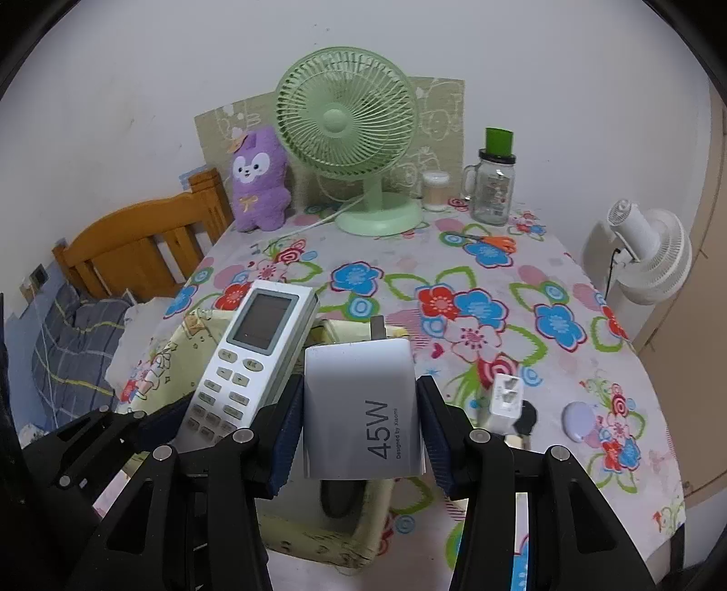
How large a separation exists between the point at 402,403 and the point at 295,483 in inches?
6.32

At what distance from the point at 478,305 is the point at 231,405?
1.005 ft

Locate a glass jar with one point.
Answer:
(493, 191)

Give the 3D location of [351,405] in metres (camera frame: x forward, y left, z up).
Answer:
(0.103, 0.004, -0.036)

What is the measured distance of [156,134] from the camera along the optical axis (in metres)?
0.456

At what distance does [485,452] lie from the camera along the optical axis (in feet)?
0.225

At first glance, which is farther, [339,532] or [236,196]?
[236,196]

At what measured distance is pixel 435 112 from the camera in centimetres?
46.2

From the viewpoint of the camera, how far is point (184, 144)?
0.491 metres

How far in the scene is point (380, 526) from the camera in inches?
4.22

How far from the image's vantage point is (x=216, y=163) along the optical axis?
537mm

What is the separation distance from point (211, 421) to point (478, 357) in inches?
10.12

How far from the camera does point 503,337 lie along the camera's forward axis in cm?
29.4

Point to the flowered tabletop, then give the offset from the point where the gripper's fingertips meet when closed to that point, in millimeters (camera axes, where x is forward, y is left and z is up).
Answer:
[500, 282], offset (234, -198, 78)

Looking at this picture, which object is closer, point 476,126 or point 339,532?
point 339,532

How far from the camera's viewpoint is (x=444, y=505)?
0.179 meters

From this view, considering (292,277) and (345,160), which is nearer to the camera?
(345,160)

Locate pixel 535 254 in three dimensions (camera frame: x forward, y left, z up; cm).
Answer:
(40.8, -30.1, 9.7)

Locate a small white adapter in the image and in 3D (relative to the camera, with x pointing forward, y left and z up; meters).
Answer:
[507, 403], at (0.195, -0.118, -0.074)

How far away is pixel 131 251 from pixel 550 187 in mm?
1217
